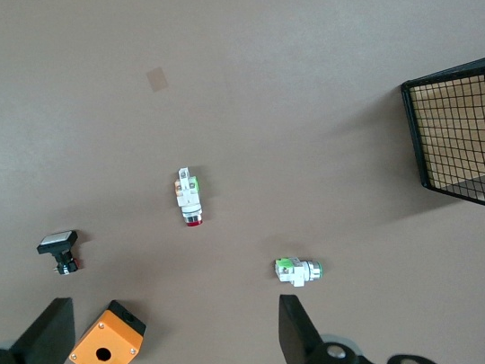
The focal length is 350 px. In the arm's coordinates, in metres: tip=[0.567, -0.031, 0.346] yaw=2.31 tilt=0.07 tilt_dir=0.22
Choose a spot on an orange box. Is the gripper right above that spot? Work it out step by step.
Orange box: pixel (110, 343)
Spot straight below the gripper: (202, 178)
Offset right in the picture ≈ -0.132 m
Offset up in the picture ≈ -0.225 m
Picture right, in the arm's axes = (cos(yaw), sin(yaw)) = (cos(2.31), sin(2.31)) = (-0.674, 0.739)
Picture up, in the arm's axes = (-sin(yaw), cos(yaw)) = (-0.739, -0.674)
Move = offset right × picture right + offset up × picture up = -0.132 × (-0.674, 0.739) + (-0.225) × (-0.739, -0.674) = (0.255, 0.054) m
New position = tip + move = (0.567, -0.031) + (0.255, 0.054) = (0.822, 0.023) m
Distance to move = √(0.255² + 0.054²) = 0.261 m
Lined up (within 0.02 m)? 0.261 ≥ 0.02, so no
